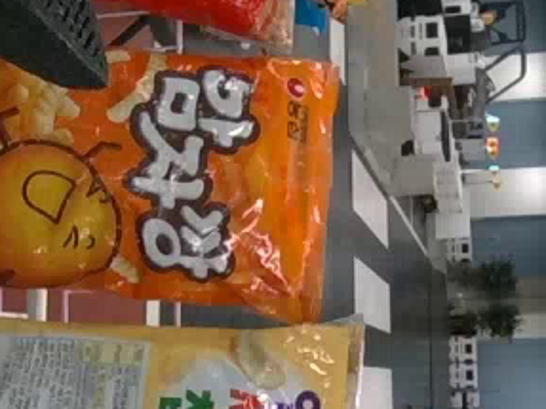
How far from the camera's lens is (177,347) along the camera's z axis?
423 millimetres

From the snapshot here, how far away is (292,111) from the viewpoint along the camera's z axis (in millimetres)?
463

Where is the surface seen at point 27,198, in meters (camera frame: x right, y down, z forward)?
(-0.127, -0.002, 0.422)

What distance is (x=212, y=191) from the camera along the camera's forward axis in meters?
0.43

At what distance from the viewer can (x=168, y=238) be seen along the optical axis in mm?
429

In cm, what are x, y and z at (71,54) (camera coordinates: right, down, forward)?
(-3.5, -2.6, 14.3)

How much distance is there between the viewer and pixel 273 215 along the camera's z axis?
441 millimetres

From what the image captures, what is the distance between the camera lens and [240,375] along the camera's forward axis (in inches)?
16.38

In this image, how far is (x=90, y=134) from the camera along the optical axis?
1.410 feet

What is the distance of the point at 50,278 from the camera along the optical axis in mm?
427

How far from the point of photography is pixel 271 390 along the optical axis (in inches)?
16.30

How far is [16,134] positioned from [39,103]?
2.0 cm

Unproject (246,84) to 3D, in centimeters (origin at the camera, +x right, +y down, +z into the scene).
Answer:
(-1.4, -7.0, 45.4)
